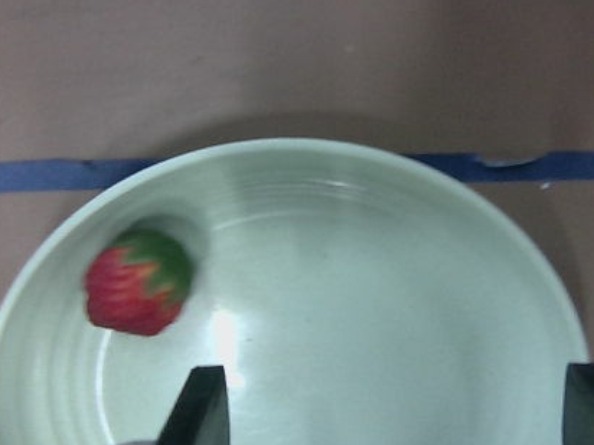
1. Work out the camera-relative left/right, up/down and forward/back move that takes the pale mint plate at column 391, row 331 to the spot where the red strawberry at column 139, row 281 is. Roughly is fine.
left: 8 cm; up: 2 cm; back: 3 cm
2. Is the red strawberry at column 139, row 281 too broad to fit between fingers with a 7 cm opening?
no
